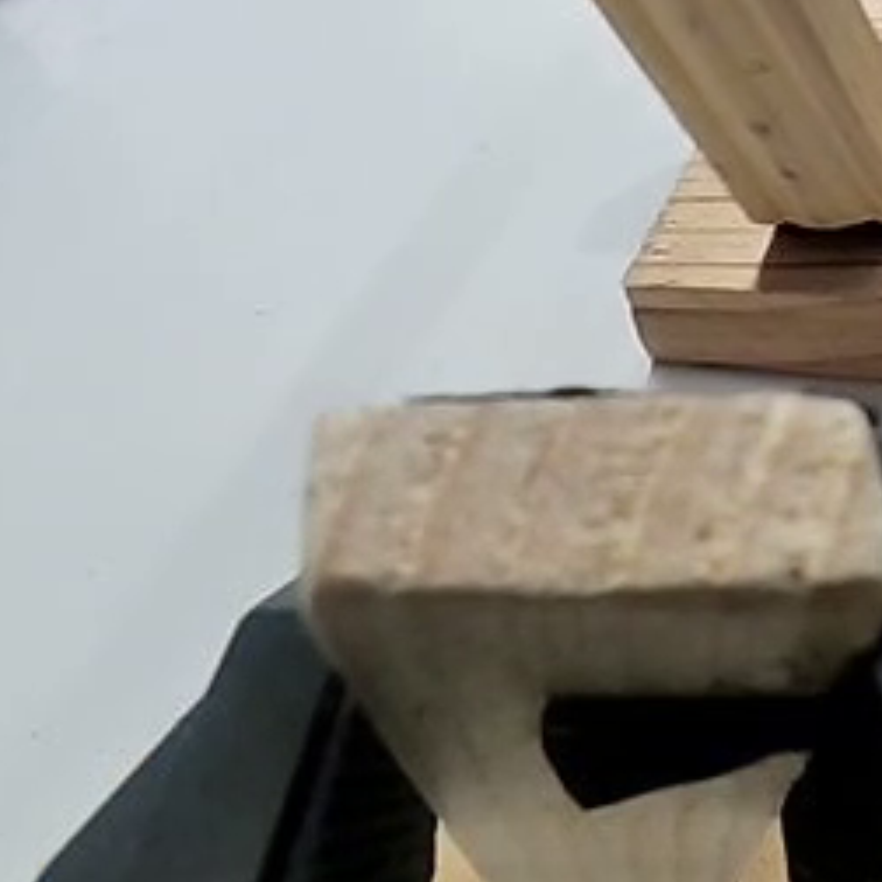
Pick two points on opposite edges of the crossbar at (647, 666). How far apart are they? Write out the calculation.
True span ≈ 3.0 cm
Edges: (337, 666), (848, 666)
Span in pixels = 848 − 337 = 511 px
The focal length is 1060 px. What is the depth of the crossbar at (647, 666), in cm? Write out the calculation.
Depth = focal length × true span ÷ span in pixels = 1060 × 3.0 ÷ 511 = 6.2 cm
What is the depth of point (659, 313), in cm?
23.8
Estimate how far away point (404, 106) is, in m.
0.38
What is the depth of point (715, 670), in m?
0.06
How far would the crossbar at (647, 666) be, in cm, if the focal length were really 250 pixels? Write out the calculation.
Depth = focal length × true span ÷ span in pixels = 250 × 3.0 ÷ 511 = 1.5 cm
